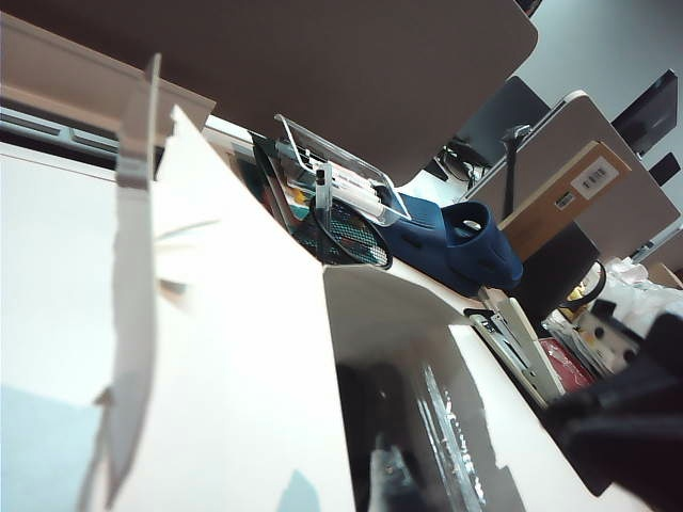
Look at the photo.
The distance between the lens and point <197, 86> is 54 centimeters.
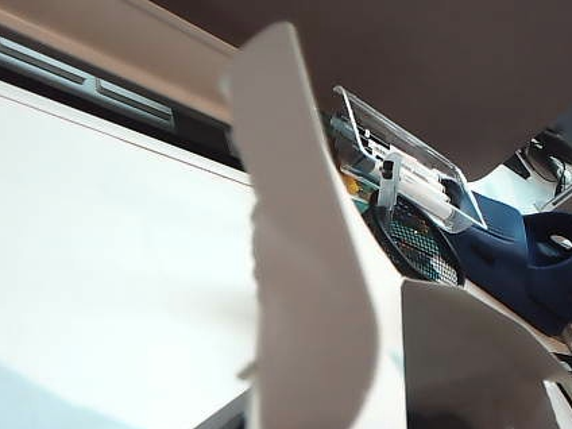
The distance between the lens and point <556, 139> is 139 centimeters.
